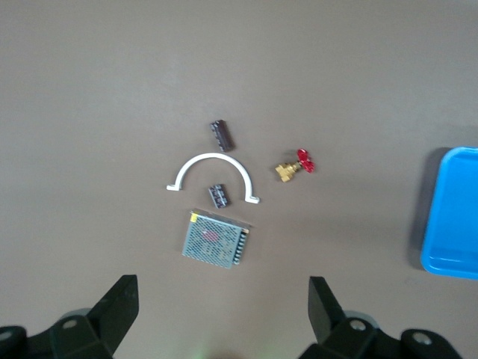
How far in the gripper's pointing direction does the white curved clamp @ (249, 198) lie beyond the fingertips? Give it in cm. Reply in plain English.
The white curved clamp @ (249, 198) lies ahead of the gripper tips, along the gripper axis, by 44.9cm.
Sideways distance, fingertips to the white curved clamp @ (249, 198)? Give it in cm. Reply in plain English.
Seen from the wrist camera, the white curved clamp @ (249, 198) is offset from the fingertips by 2.7cm to the right.
